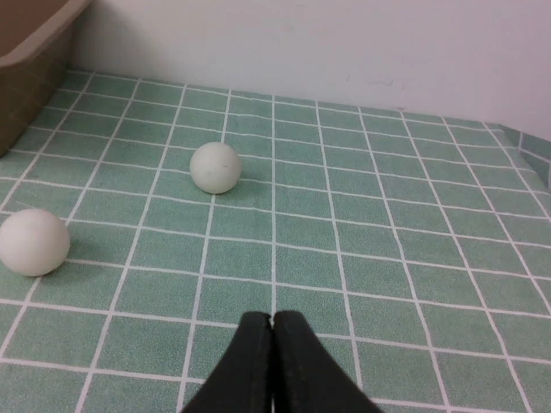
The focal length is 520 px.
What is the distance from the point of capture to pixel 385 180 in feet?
1.551

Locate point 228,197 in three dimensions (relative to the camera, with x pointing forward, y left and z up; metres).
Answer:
(0.414, 0.038, 0.007)

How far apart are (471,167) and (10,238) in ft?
1.349

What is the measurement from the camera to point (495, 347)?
33.0 cm

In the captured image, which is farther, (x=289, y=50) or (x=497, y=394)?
(x=289, y=50)

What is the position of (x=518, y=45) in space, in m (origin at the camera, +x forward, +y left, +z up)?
(0.555, -0.251, 0.167)

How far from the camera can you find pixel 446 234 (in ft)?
1.379

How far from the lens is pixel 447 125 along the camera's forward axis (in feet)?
1.921

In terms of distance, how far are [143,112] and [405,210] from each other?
263mm

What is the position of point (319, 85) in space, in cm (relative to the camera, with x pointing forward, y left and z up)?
(57.8, -4.9, 13.3)

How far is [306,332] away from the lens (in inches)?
4.04

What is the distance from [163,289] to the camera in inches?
12.75

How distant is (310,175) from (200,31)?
20.4 cm

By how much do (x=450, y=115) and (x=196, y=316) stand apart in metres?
0.419

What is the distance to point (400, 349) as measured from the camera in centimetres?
31.6

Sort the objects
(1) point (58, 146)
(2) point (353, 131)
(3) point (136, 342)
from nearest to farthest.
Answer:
(3) point (136, 342) → (1) point (58, 146) → (2) point (353, 131)

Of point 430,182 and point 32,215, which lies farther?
point 430,182

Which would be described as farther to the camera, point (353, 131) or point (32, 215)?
point (353, 131)

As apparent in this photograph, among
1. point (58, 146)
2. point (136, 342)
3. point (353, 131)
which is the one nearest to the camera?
point (136, 342)

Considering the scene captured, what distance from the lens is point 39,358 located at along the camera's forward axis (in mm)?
271

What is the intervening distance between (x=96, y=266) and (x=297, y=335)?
0.260 meters

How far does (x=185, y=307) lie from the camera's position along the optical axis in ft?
1.035

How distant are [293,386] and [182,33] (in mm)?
511
